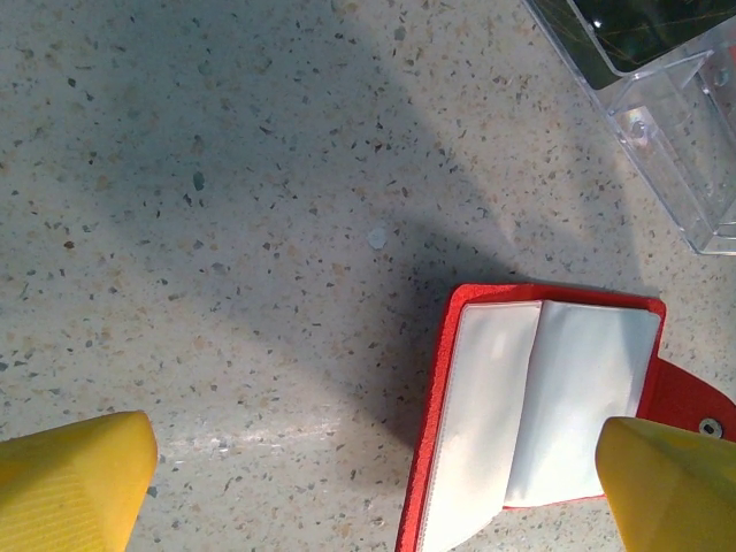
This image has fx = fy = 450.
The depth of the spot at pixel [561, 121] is 19 centimetres.
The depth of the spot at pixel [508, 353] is 18 centimetres.
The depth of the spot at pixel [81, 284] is 13 centimetres.
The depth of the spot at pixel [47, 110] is 12 centimetres.
